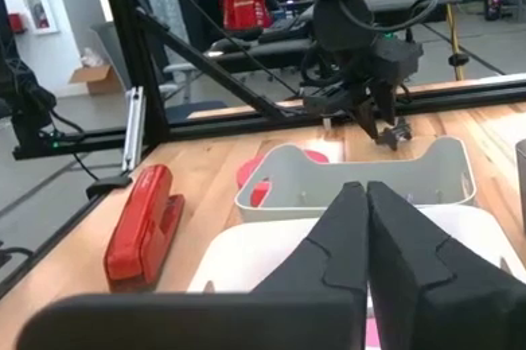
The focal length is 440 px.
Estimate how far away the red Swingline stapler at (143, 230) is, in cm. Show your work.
Actual size ≈ 5.6 cm
Edges: (118, 221), (171, 241)
Size in pixels = √((171 − 118)² + (241 − 221)²) = 57 px
Depth = focal length × actual size ÷ size in pixels = 440 × 5.6 ÷ 57 = 43.2 cm
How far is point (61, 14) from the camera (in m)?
4.538
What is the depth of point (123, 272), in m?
0.379
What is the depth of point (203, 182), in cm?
60.7
